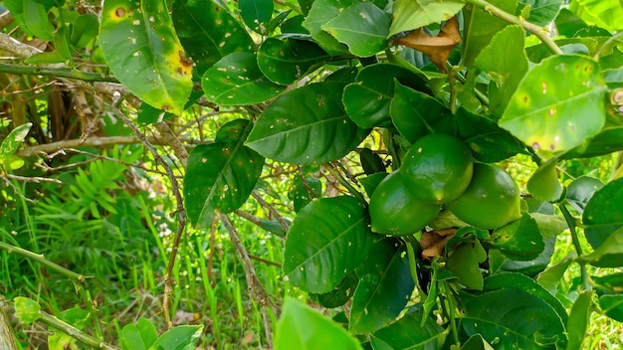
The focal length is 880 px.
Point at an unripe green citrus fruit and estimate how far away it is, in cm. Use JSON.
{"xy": [398, 209], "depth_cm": 58.2}
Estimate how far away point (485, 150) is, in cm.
56.7
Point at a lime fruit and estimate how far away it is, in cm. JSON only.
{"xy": [488, 199], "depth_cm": 56.8}
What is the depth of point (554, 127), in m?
0.476
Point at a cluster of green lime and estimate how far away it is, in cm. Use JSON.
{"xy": [443, 187], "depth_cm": 55.4}
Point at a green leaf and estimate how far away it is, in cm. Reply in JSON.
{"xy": [307, 126], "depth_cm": 62.8}
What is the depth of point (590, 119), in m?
0.477
